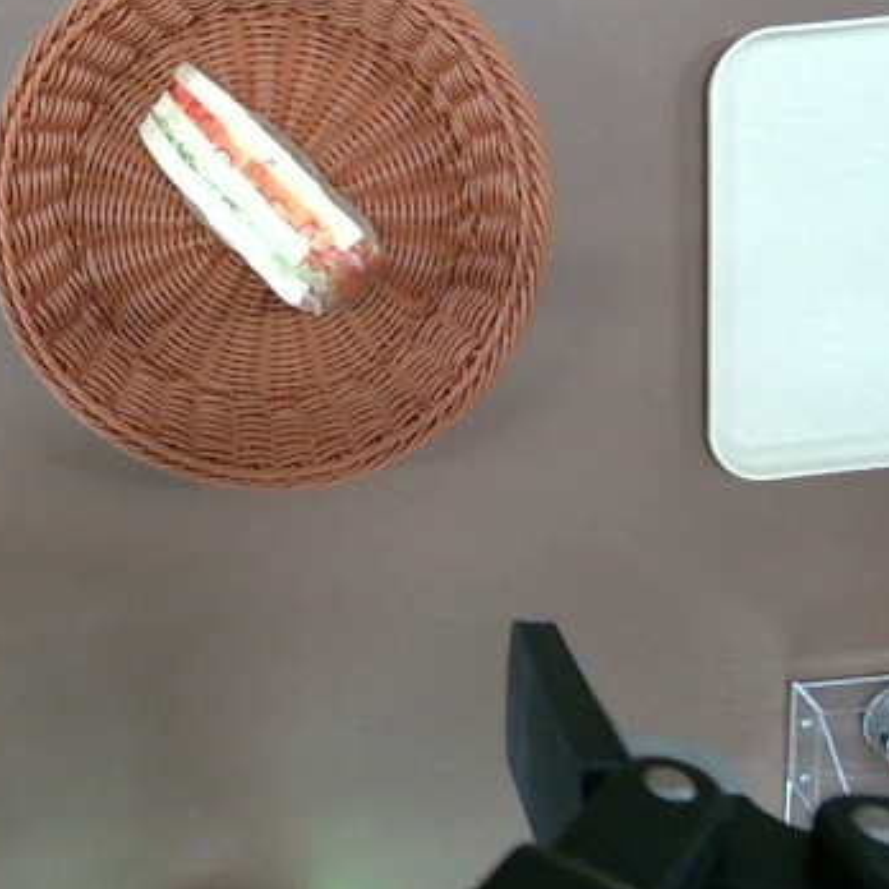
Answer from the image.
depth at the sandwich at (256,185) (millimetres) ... 468
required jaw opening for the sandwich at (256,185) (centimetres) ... 5
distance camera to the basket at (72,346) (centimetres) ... 54
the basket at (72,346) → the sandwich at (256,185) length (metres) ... 0.15
